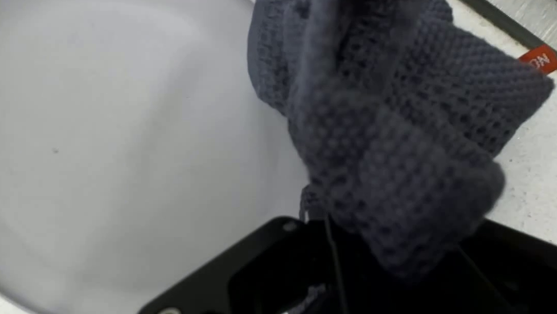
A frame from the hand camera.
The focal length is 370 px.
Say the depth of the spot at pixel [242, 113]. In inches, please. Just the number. 9.1
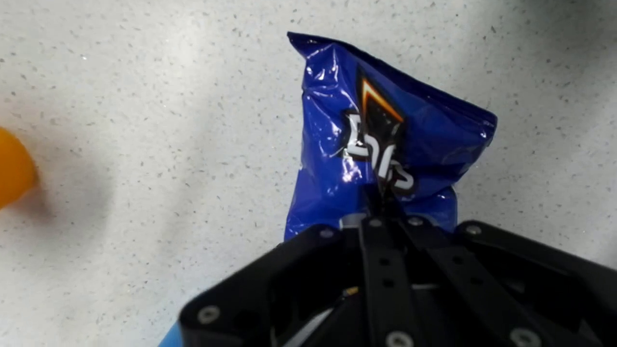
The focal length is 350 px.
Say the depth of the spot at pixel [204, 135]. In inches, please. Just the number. 9.1
